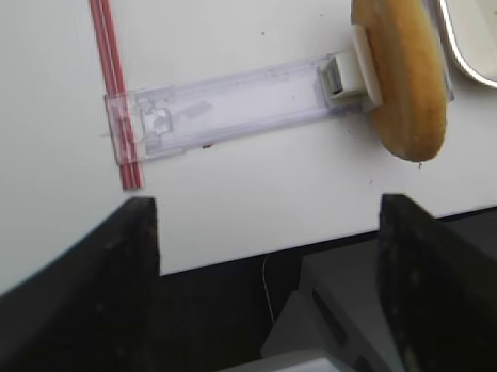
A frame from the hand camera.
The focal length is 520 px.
the red strip at column 130, row 174 depth along approach from the fingertips (mm): 153
the red strip at column 130, row 174 left-right offset from the jaws (mm; count right as positive): -74
